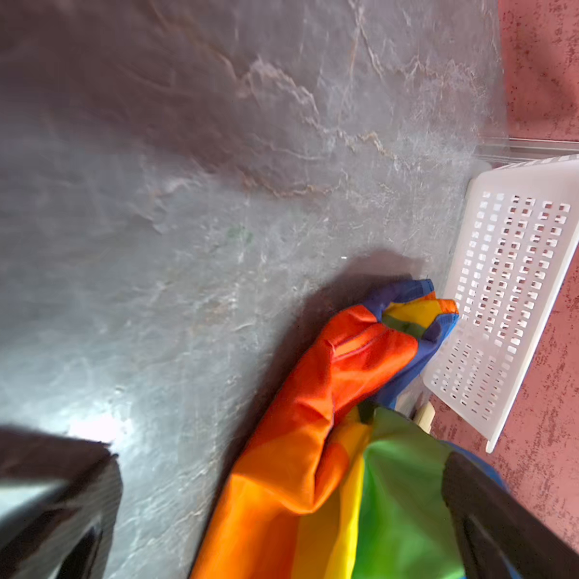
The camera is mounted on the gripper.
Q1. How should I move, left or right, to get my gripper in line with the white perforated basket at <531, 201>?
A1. That's right.

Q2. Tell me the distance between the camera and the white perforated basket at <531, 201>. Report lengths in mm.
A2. It's 320 mm away.

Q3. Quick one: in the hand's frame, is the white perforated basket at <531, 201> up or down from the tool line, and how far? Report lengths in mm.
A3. Just 15 mm up.

